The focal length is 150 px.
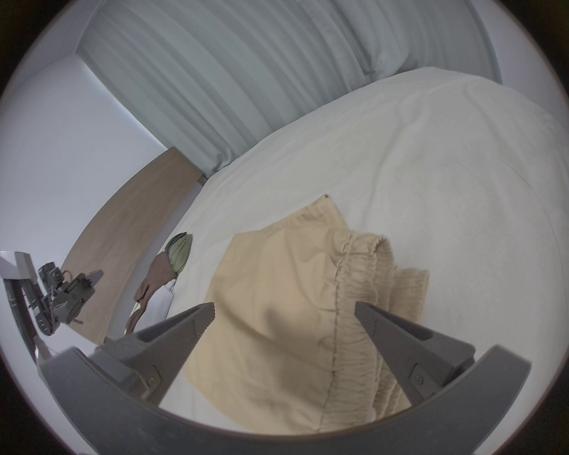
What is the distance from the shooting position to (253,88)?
78.4cm

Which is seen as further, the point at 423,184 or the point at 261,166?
the point at 261,166

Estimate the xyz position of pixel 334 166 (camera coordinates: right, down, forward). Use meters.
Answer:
(0.099, -0.119, 0.279)

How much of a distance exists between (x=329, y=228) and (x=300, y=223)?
0.052m

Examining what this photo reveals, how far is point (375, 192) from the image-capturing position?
18.1 cm

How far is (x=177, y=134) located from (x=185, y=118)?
0.553 ft

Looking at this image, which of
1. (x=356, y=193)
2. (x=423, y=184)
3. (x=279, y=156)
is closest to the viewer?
(x=423, y=184)

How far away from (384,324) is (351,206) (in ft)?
0.524

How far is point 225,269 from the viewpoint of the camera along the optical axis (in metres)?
0.235

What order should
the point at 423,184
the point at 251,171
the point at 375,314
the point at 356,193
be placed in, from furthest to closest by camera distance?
the point at 251,171, the point at 356,193, the point at 423,184, the point at 375,314

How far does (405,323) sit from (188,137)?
151.6cm

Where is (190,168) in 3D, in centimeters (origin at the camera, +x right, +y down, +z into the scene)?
(-83.3, -53.6, 119.8)

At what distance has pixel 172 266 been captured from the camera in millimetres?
443

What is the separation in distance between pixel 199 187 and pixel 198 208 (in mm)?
581

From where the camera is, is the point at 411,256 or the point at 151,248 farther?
the point at 151,248

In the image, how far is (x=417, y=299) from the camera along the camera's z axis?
0.088m

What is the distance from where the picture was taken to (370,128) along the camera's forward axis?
29.6 cm

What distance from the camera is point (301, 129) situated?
0.644 meters

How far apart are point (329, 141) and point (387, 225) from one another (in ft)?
1.060

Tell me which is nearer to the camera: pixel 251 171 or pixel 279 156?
pixel 279 156

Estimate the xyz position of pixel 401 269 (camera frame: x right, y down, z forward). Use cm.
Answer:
(10.5, 3.7, 11.5)

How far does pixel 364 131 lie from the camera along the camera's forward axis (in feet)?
0.991

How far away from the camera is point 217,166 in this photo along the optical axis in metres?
1.233
